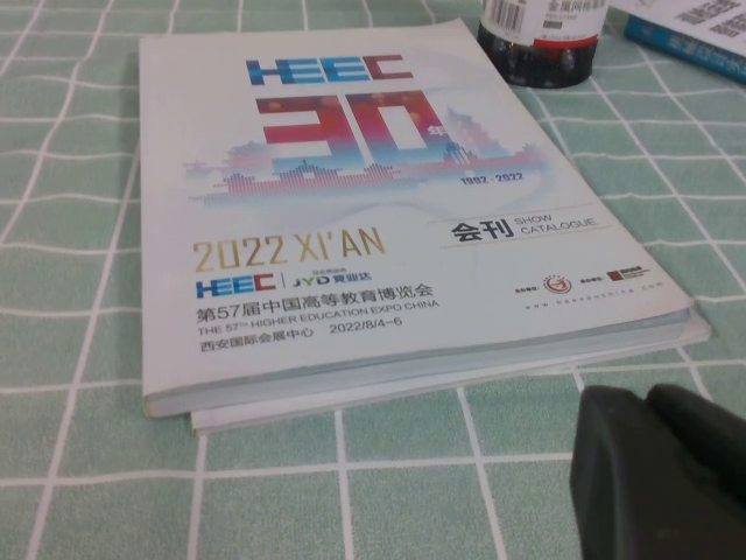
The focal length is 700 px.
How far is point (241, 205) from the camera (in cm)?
33.3
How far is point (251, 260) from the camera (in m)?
0.304
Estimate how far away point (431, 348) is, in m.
0.273
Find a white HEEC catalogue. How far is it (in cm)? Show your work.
Pixel: (384, 209)
Endpoints: (141, 236), (610, 211)
Apparent size = sqrt((610 - 141)^2 + (236 - 211)^2) = 470 px
Real size ≈ 22.0 cm
Depth = focal length * real size / apparent size = 700 * 22.0 / 470 = 32.8 cm
